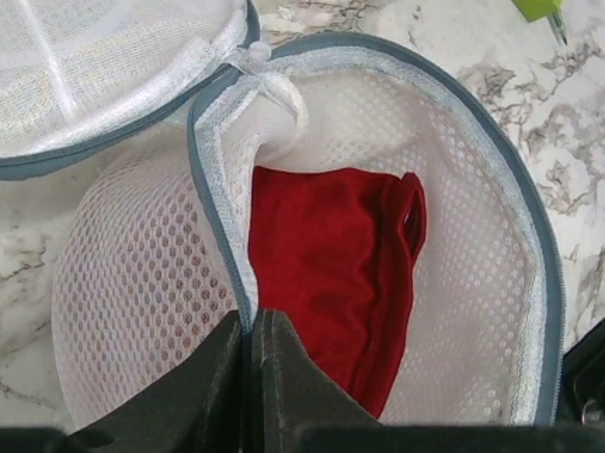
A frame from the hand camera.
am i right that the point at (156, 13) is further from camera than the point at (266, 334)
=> Yes
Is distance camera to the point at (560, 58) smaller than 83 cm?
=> Yes
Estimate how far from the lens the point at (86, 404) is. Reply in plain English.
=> That's 19.1 cm.
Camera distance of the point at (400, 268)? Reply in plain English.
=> Roughly 23.4 cm.
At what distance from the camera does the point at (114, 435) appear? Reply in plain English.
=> Roughly 7.2 cm from the viewpoint.
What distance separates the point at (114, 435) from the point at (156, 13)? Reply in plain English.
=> About 16.1 cm apart.
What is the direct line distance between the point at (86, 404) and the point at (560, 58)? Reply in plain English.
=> Looks like 46.2 cm.
